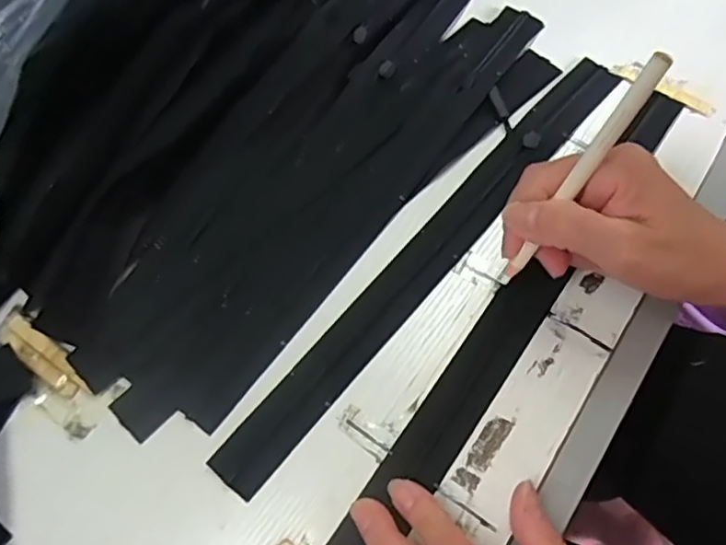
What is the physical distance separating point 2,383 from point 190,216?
0.451 feet

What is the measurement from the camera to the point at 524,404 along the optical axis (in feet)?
1.083

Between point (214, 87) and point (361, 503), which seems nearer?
point (361, 503)

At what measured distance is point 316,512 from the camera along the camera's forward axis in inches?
12.48

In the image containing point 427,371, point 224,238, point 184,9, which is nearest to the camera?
point 427,371

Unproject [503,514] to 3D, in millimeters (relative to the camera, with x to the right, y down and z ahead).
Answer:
(70, 120, 308)

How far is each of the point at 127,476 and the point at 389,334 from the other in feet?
0.517

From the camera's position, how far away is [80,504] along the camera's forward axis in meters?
0.331

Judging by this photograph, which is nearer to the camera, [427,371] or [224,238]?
[427,371]

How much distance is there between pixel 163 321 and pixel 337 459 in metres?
0.130

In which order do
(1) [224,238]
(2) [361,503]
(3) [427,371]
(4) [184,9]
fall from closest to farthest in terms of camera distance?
(2) [361,503] < (3) [427,371] < (1) [224,238] < (4) [184,9]

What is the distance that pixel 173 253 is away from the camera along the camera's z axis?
1.256 feet

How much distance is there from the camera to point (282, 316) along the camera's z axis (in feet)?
1.197

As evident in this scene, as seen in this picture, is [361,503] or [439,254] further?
[439,254]

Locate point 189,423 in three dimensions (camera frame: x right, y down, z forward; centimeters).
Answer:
(-9.4, 8.2, 34.4)

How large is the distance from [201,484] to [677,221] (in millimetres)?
271

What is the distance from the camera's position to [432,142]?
1.333 ft

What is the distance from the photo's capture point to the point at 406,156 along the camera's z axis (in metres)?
0.404

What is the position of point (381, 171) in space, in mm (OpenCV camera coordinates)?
(12, -64, 399)

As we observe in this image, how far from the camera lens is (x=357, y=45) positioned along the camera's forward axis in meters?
0.425

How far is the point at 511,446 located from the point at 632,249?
0.388ft

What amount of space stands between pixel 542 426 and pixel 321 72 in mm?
262

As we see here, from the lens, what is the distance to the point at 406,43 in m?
0.438
